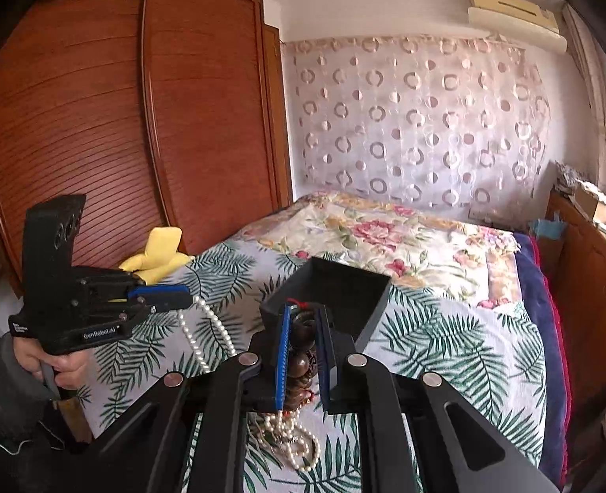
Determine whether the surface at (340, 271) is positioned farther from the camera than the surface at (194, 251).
Nope.
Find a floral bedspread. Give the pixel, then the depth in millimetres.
(382, 231), 1153mm
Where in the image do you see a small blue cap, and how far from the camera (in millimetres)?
I can't find the small blue cap in this picture.
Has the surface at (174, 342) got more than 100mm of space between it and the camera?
Yep.
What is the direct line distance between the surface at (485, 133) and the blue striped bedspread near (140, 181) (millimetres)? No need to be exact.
I can't see the blue striped bedspread here.
